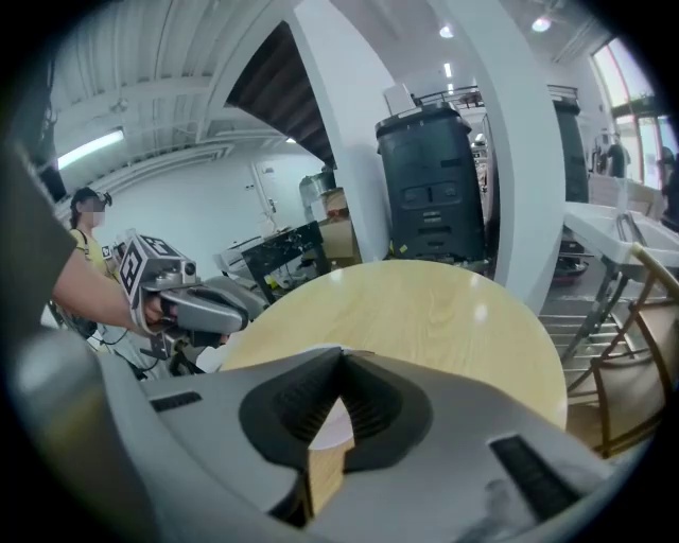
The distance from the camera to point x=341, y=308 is thirty-four centimetres.
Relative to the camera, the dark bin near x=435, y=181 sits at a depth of seventy-four centimetres.
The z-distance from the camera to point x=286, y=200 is three hundred sixty-three centimetres.
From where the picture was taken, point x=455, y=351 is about eighteen centimetres away.
